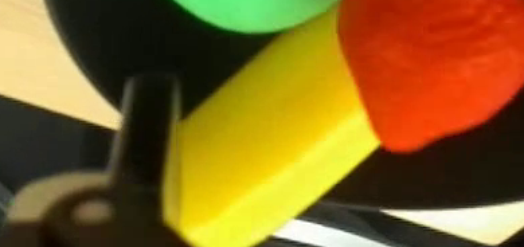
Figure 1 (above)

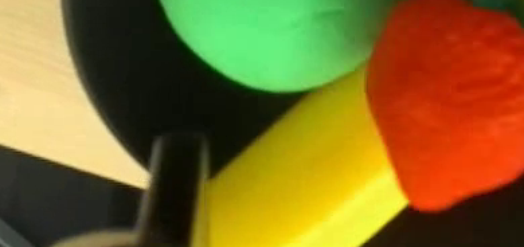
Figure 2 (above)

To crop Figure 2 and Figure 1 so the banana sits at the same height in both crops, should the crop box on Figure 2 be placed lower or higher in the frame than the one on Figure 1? lower
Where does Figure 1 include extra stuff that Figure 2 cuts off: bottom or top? bottom
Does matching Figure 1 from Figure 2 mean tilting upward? no
